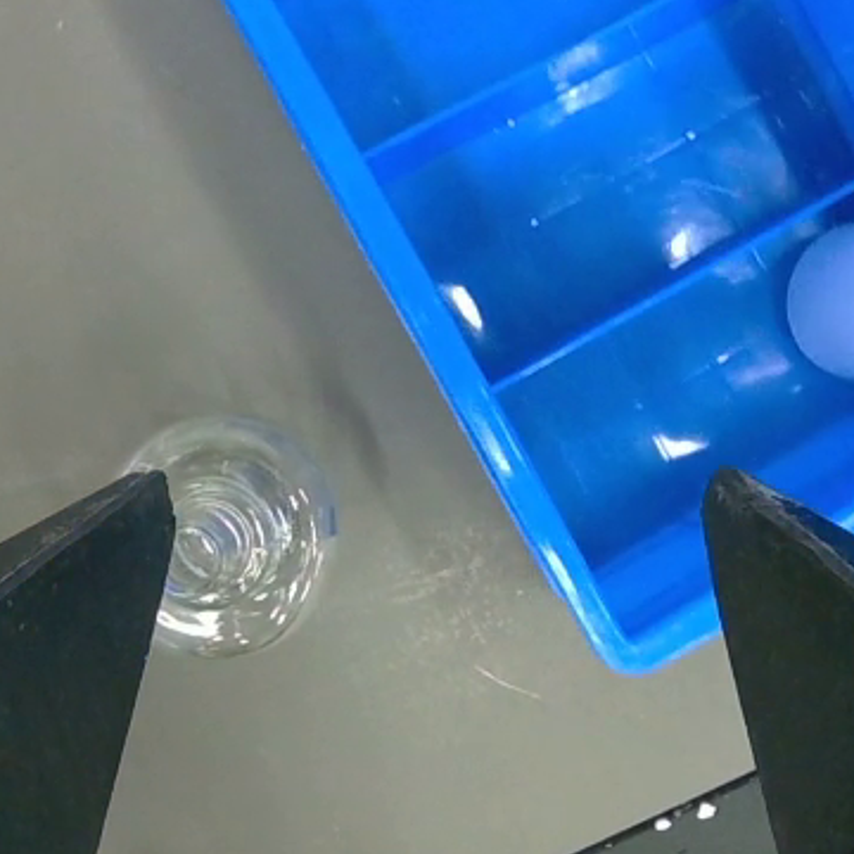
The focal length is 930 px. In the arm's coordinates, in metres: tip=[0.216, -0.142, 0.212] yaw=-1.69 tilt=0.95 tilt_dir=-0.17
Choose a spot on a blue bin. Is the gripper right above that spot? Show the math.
Blue bin: pixel (591, 55)
Where the gripper would land: (400, 466)
Gap right in the image ≈ 0.067 m
Gap up in the image ≈ 0.147 m
Image right, in the arm's axes = (cos(yaw), sin(yaw)) = (cos(-1.69), sin(-1.69)) = (-0.119, -0.993)
Image up, in the arm's axes = (-sin(yaw), cos(yaw)) = (0.993, -0.119)
Move = gap right × image right + gap up × image up = 0.067 × (-0.119, -0.993) + 0.147 × (0.993, -0.119) = (0.138, -0.084) m
Target = tip + move = (0.216, -0.142) + (0.138, -0.084) = (0.354, -0.226) m
Distance to move = √(0.138² + (-0.084)²) = 0.162 m
Lined up (within 0.02 m)? 0.162 ≥ 0.02, so no
